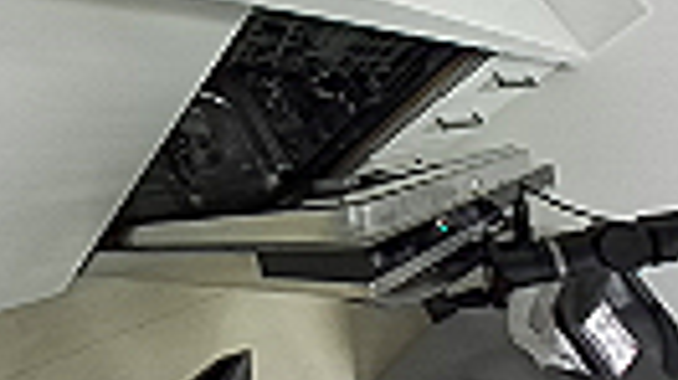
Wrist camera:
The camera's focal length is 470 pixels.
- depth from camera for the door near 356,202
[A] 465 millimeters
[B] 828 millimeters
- A
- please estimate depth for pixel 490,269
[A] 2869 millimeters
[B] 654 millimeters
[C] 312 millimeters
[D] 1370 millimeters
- B
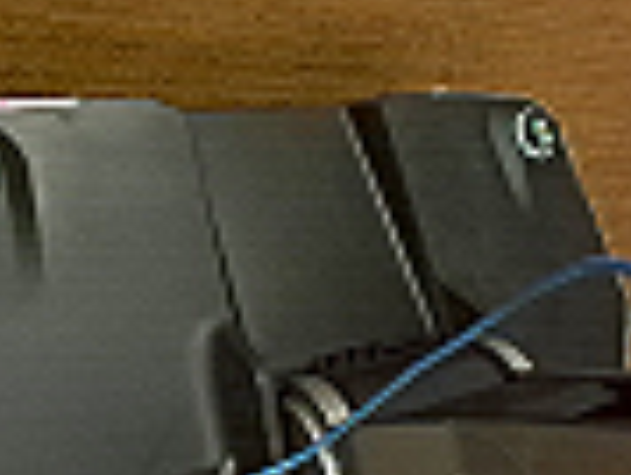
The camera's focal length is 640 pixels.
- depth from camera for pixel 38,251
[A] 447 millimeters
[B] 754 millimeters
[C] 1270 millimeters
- A
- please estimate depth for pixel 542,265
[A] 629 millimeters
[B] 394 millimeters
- A
